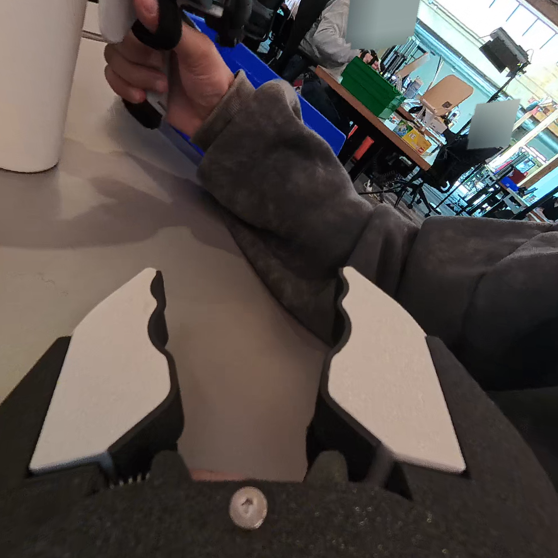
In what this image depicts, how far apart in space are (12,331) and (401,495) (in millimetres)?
208

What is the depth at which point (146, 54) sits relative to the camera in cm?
24.2

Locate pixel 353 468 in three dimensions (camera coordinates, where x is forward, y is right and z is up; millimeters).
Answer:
(70, 16, -42)

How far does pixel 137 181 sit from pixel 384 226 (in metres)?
0.258

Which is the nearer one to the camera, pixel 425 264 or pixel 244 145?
pixel 244 145

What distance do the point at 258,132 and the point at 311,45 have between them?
2.058 meters

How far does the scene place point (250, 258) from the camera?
0.339 metres

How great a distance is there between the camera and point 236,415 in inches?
8.51

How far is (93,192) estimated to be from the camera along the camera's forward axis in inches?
10.63

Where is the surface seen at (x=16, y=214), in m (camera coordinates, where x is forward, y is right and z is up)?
(0.212, -0.192, 0.047)

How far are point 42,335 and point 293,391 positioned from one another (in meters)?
0.187

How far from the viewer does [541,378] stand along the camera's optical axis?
0.291 metres

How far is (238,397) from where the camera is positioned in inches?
8.91

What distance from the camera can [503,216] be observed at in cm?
453.5

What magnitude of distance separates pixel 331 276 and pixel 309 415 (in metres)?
0.147

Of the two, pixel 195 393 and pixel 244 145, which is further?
pixel 244 145

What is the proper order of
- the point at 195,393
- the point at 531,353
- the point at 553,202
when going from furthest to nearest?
the point at 553,202, the point at 531,353, the point at 195,393

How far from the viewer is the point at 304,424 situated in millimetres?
248

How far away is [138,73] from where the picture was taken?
24.8cm

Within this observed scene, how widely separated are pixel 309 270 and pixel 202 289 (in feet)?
0.399

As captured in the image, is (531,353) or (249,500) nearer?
(249,500)

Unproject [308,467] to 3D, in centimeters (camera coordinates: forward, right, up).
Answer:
(22.4, 2.0, -13.7)

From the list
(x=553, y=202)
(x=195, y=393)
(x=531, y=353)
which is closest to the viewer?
(x=195, y=393)
